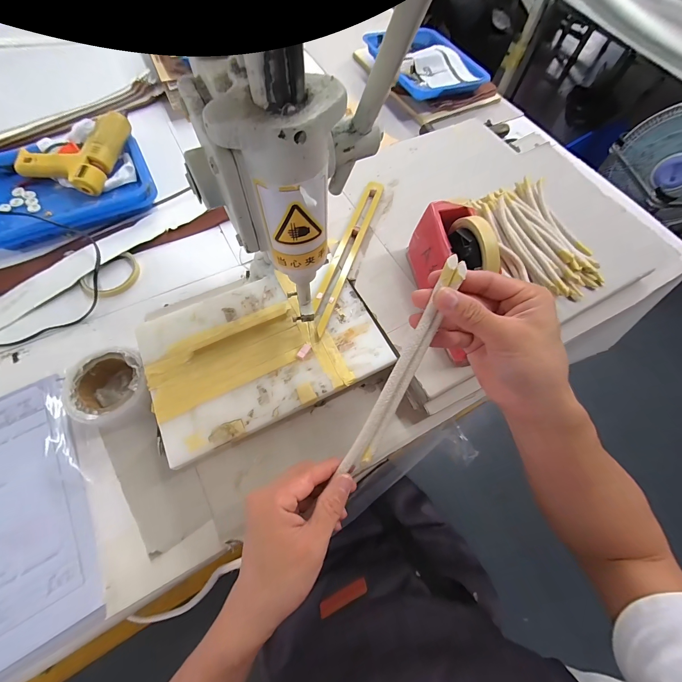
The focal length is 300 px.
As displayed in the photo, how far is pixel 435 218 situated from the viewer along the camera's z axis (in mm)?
390

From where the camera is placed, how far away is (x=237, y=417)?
1.202ft

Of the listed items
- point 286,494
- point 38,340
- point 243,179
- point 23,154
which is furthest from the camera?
point 23,154

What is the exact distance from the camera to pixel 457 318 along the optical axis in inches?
9.12

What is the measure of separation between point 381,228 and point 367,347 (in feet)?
0.695

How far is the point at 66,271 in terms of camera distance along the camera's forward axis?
0.492 m

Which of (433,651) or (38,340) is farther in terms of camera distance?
(38,340)

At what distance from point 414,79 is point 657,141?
3.214 ft

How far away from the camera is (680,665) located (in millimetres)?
198

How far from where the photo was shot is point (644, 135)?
1070 mm

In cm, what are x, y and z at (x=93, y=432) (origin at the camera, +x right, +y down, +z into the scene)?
(-32.8, 12.2, 40.4)

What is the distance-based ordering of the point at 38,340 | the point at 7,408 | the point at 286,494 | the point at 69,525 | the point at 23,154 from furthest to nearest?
1. the point at 23,154
2. the point at 38,340
3. the point at 7,408
4. the point at 69,525
5. the point at 286,494

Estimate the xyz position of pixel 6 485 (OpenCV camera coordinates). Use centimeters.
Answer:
(-40.7, 17.6, 37.1)

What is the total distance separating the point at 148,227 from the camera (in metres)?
0.535

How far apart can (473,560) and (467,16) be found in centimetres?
228.1

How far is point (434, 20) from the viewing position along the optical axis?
5.175ft

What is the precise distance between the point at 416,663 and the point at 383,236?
49.6 cm

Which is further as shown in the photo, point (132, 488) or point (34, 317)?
point (34, 317)

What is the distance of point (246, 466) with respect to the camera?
399 mm

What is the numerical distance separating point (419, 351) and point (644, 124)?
150.8 cm

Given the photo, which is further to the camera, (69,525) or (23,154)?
(23,154)

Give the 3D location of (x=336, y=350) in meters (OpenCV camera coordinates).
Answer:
(-0.006, 0.013, 0.407)

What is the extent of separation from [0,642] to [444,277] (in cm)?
56.8
